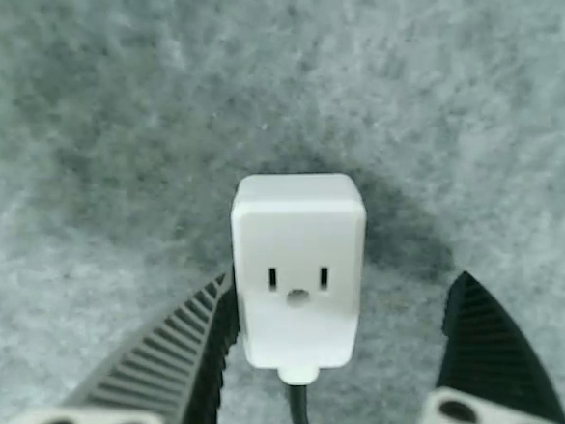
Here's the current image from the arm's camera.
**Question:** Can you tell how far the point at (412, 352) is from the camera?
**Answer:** Close to 12.7cm.

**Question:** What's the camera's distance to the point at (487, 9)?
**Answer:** Approximately 9.2cm.

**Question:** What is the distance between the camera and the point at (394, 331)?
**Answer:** Close to 12.5cm.

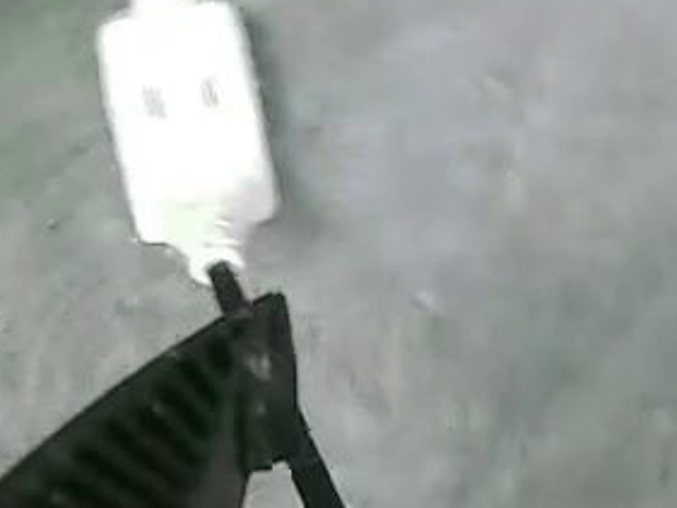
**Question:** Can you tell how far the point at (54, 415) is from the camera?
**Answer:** Close to 28.0cm.

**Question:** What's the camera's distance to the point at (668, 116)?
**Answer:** Approximately 29.3cm.

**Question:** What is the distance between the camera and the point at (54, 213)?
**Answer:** Close to 26.1cm.

